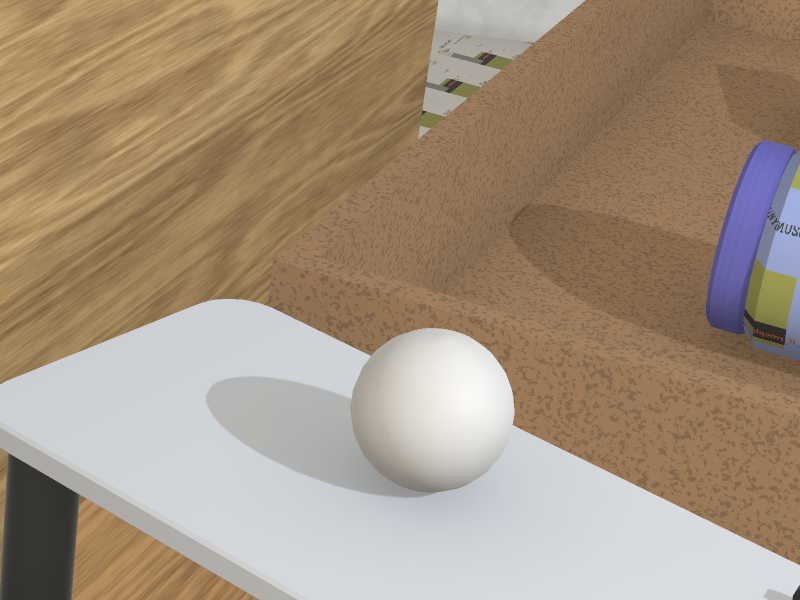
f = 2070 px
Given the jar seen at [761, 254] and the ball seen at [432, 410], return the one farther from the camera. jar
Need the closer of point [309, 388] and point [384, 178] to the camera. point [309, 388]
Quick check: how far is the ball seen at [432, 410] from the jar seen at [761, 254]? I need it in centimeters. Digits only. 27.6
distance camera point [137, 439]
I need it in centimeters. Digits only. 55.1
